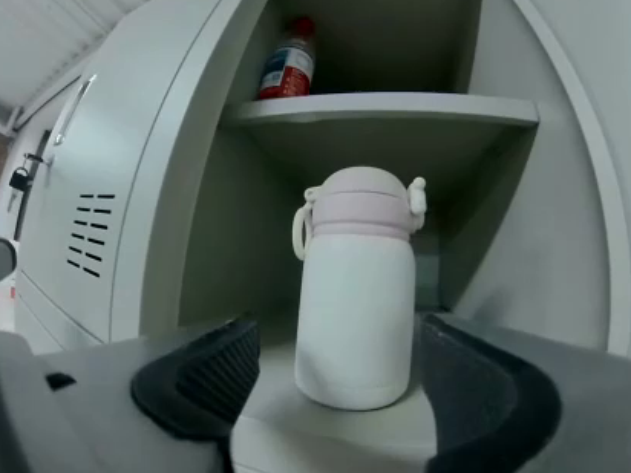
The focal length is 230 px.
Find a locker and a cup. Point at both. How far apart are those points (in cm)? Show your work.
Locker: pixel (526, 216), depth ≈ 17.3 cm
Cup: pixel (357, 277), depth ≈ 11.6 cm
Difference in the image plane ≈ 16.0 cm
Depth difference = 17.3 - 11.6 = 5.7 cm
Distance = √(difference in the image plane² + depth difference²) = √(16.0² + 5.7²) = 17.0 cm
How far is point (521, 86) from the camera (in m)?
0.165
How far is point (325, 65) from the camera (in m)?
0.400
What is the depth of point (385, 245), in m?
0.120
